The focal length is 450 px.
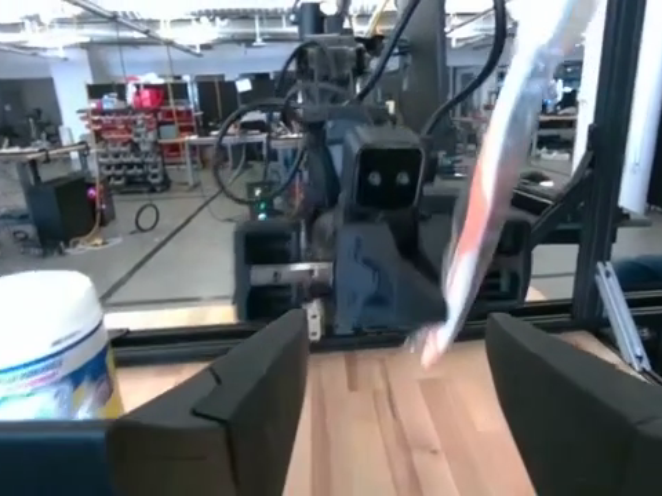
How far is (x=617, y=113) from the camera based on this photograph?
0.54m

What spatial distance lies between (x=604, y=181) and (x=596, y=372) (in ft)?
1.96

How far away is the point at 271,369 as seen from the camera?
76 millimetres

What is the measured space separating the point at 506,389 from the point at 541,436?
0.01m

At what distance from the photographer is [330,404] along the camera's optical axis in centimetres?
53.4

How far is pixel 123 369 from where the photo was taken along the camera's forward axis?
63.2cm

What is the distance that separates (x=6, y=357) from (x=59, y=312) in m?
0.04

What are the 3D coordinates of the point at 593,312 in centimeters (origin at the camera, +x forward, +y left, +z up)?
(63.5, -39.0, -9.5)

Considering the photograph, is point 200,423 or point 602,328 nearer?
point 200,423

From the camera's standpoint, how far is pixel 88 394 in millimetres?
332

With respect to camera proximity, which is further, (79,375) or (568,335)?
(568,335)

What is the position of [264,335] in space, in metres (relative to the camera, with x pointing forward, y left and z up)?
(0.091, 0.013, -0.018)

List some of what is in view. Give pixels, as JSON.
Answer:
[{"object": "wrapped toothbrush", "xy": [506, 166]}]

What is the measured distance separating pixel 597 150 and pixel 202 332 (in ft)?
1.98

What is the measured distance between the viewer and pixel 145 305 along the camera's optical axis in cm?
298.1

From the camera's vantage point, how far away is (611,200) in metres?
0.57

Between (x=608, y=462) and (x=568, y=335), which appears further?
(x=568, y=335)

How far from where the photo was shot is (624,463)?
0.06 metres
